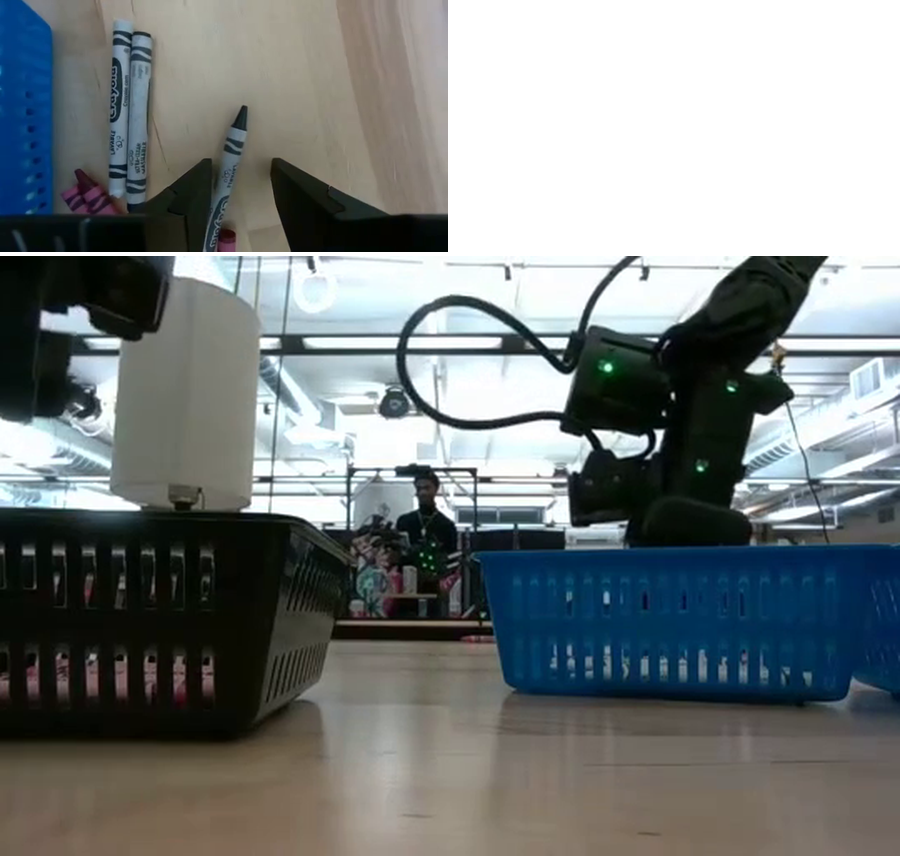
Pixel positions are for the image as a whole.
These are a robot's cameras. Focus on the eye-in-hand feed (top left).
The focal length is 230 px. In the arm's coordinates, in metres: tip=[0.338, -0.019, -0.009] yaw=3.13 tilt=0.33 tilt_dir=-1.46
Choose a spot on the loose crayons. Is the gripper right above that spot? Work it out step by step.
Loose crayons: pixel (133, 112)
Spot straight below the gripper: (243, 166)
Gap right in the image ≈ -0.051 m
Gap up in the image ≈ 0.025 m
Image right, in the arm's axes = (cos(yaw), sin(yaw)) = (cos(3.13), sin(3.13)) = (-1.000, 0.012)
Image up, in the arm's axes = (-sin(yaw), cos(yaw)) = (-0.012, -1.000)
Move = gap right × image right + gap up × image up = -0.051 × (-1.000, 0.012) + 0.025 × (-0.012, -1.000) = (0.051, -0.026) m
Target = tip + move = (0.338, -0.019) + (0.051, -0.026) = (0.389, -0.045) m
Length of the move = √(0.051² + (-0.026)²) = 0.057 m
Lined up (within 0.02 m)? 0.057 ≥ 0.02, so no
